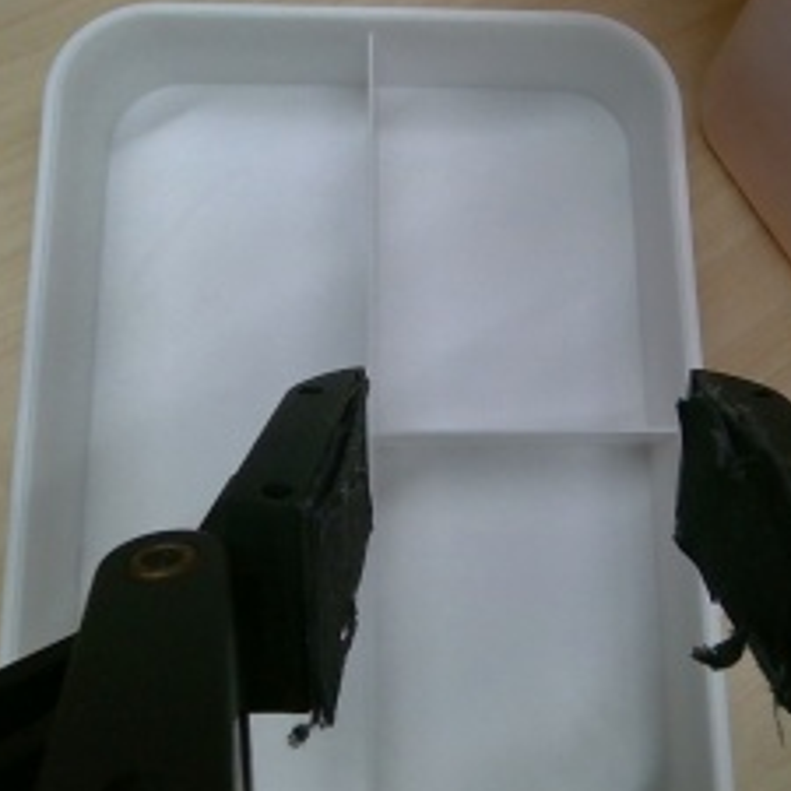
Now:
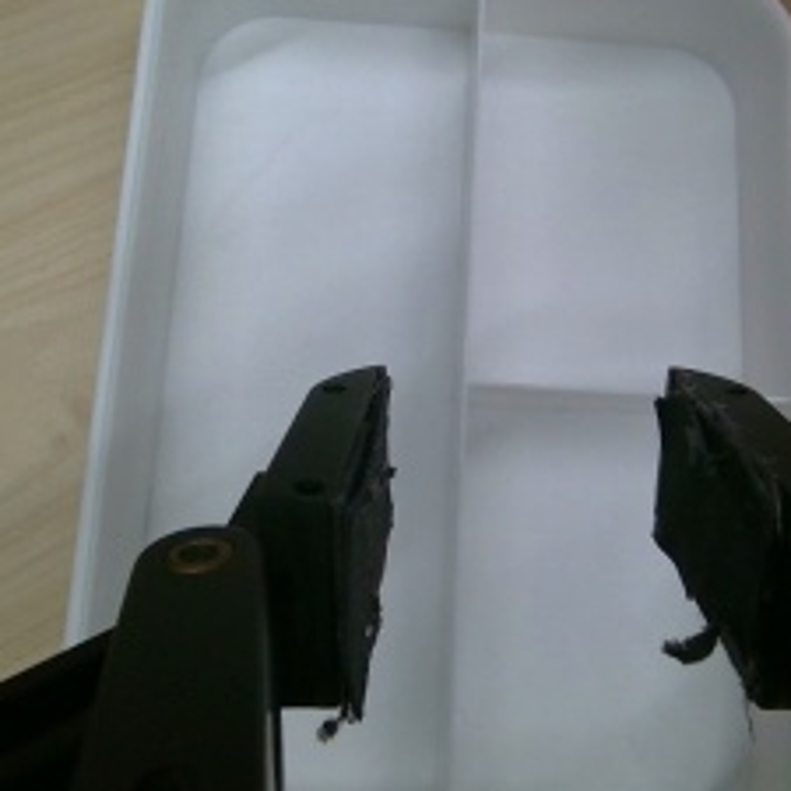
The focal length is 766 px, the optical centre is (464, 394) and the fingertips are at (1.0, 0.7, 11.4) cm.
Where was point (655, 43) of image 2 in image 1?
[547, 88]
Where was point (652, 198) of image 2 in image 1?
[550, 240]
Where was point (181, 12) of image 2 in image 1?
[85, 85]
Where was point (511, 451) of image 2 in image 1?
[427, 494]
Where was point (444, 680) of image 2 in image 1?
[374, 710]
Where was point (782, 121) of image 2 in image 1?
[663, 159]
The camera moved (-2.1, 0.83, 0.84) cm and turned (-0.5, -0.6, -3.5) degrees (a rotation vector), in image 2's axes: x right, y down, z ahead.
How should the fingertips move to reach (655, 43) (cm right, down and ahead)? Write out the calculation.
Same point in image 1: (547, 88)
Lens distortion: small
Corrected for the turn = (547, 88) rotated by (0.5, 0.6, 3.5) degrees = (574, 86)
Shift in x = 574 − 655 = -81 px
Pixels from centre = 574 − 464 = 110 px
Depth = (focal length × move right − pixels from centre × move ahead) ÷ shift = (766 × (-2.1) − 110 × 0.84) ÷ (-81) = (-1608.6 − 92.4) ÷ (-81) = -1701 ÷ (-81) = 21.0 cm
Right of the camera = (x − centre x) × depth ÷ focal length = (655 − 464) × 21.0 ÷ 766 = 5.2 cm
Down from the camera = (y − centre y) × depth ÷ focal length = (43 − 394) × 21.0 ÷ 766 = -9.6 cm
Offset = (right, down, depth) − fingertips = (5.2, -9.6, 21.0) − (1.0, 0.7, 11.4) = (4.2, -10.3, 9.6) cm
Would the fingertips close on that exact spot? no
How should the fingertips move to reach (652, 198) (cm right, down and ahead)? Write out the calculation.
Same point in image 1: (550, 240)
Lens distortion: small
Corrected for the turn = (550, 240) rotated by (0.5, 0.6, 3.5) degrees = (568, 239)
Shift in x = 568 − 652 = -84 px
Pixels from centre = 568 − 464 = 104 px
Depth = (focal length × move right − pixels from centre × move ahead) ÷ shift = (766 × (-2.1) − 104 × 0.84) ÷ (-84) = (-1608.6 − 87.36) ÷ (-84) = -1695.96 ÷ (-84) = 20.2 cm
Right of the camera = (x − centre x) × depth ÷ focal length = (652 − 464) × 20.2 ÷ 766 = 5.0 cm
Down from the camera = (y − centre y) × depth ÷ focal length = (198 − 394) × 20.2 ÷ 766 = -5.2 cm
Offset = (right, down, depth) − fingertips = (5.0, -5.2, 20.2) − (1.0, 0.7, 11.4) = (4.0, -5.9, 8.8) cm
Would the fingertips close on that exact spot? no
